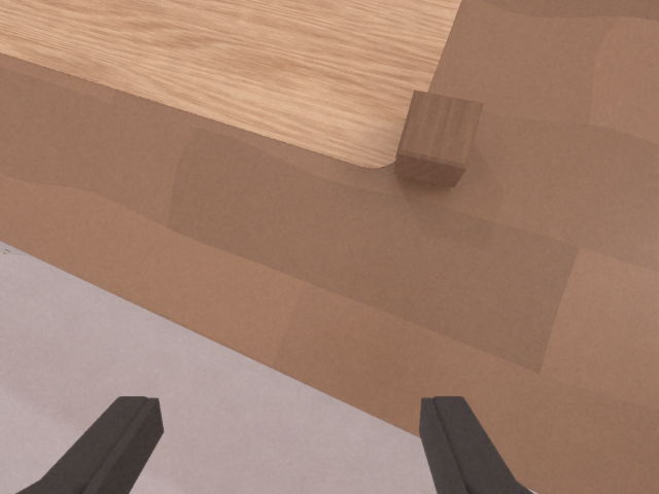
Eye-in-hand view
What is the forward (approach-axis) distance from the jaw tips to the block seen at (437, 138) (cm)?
about 8 cm

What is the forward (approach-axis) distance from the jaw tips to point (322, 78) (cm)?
about 13 cm

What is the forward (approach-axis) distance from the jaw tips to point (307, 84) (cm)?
about 13 cm

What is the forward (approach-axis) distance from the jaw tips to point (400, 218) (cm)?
about 9 cm

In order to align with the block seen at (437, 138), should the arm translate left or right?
right

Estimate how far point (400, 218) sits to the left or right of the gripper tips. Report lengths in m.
right by 0.04 m

